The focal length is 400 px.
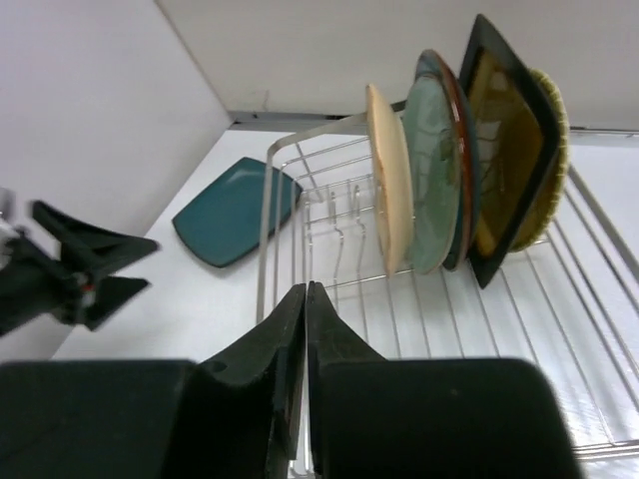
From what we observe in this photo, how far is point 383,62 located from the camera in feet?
1.867

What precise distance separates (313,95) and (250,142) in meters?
0.150

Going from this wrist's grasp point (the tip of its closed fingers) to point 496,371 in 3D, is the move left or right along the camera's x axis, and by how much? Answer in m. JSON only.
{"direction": "right", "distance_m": 0.021}

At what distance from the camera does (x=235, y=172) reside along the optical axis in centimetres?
66.7

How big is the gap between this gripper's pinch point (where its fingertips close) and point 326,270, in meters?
0.359

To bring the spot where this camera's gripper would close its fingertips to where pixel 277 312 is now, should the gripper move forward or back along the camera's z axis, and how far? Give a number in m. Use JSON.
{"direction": "back", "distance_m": 0.036}

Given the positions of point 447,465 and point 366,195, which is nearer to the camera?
point 447,465

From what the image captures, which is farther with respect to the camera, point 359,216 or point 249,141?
point 249,141

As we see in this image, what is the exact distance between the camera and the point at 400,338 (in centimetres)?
42.2

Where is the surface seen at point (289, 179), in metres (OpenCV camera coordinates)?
(-0.050, -0.098, 0.610)

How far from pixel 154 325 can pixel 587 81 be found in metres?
0.639

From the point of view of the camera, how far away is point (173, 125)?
72.3cm

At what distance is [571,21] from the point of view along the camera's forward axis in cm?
42.8

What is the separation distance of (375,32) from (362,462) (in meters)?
0.596

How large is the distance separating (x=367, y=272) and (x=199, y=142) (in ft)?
1.579

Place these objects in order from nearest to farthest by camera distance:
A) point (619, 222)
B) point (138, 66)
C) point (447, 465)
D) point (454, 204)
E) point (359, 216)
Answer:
1. point (447, 465)
2. point (454, 204)
3. point (619, 222)
4. point (359, 216)
5. point (138, 66)

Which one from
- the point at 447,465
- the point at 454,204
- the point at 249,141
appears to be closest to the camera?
the point at 447,465

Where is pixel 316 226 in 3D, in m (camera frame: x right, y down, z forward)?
(-0.008, -0.023, 0.561)

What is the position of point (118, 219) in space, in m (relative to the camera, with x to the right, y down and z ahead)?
(-0.346, -0.040, 0.669)

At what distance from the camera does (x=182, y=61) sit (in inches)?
28.09

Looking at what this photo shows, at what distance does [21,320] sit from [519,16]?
59.8 centimetres

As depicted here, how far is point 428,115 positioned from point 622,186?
0.856 feet

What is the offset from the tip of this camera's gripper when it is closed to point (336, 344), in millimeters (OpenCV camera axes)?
(9, 4, -60)

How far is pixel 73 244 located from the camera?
1.170 feet

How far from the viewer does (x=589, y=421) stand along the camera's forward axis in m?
0.326

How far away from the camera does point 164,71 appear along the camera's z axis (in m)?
0.687
